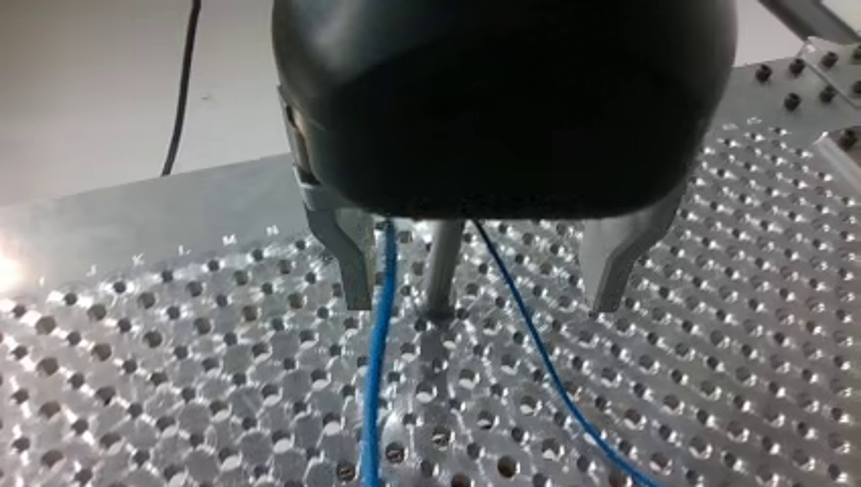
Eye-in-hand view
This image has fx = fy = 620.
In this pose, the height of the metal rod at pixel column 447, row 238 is six centimetres.
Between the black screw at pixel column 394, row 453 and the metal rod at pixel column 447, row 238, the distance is nine centimetres.
